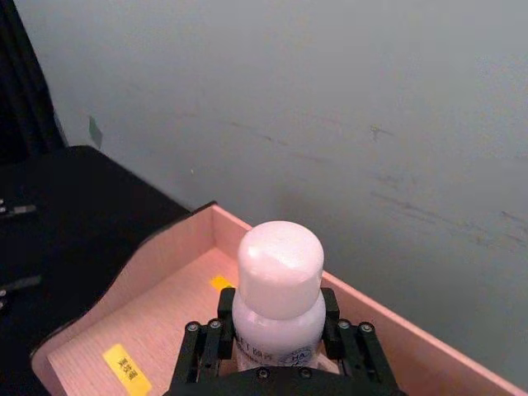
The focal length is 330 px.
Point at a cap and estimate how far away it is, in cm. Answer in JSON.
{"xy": [281, 256], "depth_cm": 12.0}
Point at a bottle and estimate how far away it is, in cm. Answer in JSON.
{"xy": [279, 311], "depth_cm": 12.4}
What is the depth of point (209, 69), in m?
0.377
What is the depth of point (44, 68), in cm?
74.7
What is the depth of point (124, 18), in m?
0.449
